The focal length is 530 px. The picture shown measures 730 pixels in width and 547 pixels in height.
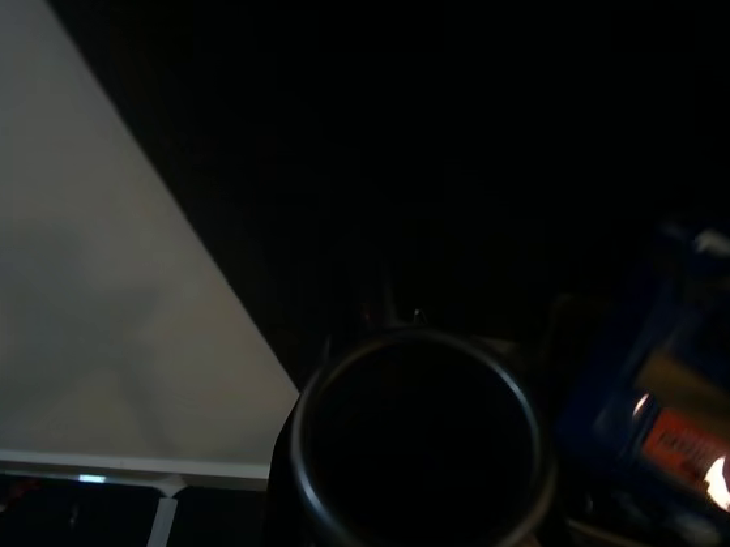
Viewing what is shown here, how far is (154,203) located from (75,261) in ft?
0.324

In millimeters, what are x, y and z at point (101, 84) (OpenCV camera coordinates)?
(-119, -85, 240)

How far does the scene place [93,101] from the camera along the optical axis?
247 mm

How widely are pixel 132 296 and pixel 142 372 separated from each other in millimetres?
118

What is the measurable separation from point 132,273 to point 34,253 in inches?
2.64

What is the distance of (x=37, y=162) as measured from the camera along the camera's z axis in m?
0.284

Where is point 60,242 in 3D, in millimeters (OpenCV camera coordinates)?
(-193, -20, 336)

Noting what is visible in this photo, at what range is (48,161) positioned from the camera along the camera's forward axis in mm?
281

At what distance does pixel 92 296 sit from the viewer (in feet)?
1.251

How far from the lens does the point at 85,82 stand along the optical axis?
0.788ft

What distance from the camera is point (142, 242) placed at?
1.057 ft

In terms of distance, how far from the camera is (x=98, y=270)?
35.4 centimetres

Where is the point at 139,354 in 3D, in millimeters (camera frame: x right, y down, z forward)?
(-186, 67, 435)

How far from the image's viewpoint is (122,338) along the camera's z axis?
0.420 meters

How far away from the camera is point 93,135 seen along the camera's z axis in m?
0.263
